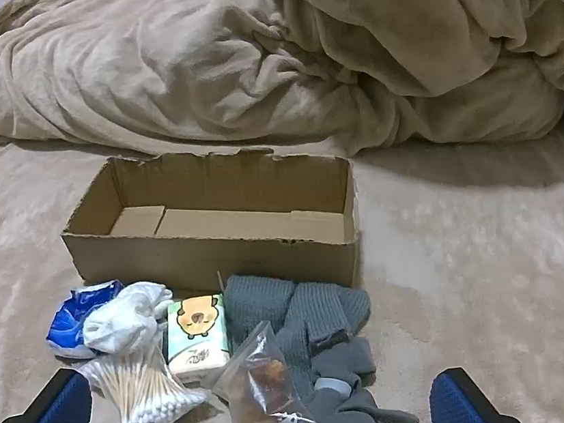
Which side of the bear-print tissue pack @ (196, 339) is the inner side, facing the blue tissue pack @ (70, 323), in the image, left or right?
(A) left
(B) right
(A)
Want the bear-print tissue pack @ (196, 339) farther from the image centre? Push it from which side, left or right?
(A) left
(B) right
(B)
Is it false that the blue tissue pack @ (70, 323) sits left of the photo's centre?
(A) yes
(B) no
(B)
